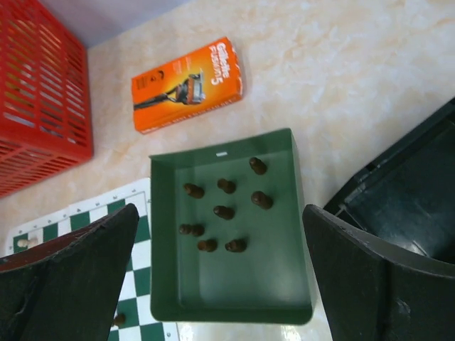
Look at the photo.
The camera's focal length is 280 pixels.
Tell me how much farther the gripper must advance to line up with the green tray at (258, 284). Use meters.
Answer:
About 0.032 m.
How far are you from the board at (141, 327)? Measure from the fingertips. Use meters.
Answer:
About 0.318 m.
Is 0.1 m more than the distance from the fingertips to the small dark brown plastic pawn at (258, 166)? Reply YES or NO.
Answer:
NO.
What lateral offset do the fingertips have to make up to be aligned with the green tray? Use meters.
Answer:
Right by 0.041 m.
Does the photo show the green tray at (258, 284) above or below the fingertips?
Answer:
Below.
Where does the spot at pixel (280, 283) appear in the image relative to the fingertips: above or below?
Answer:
Below.
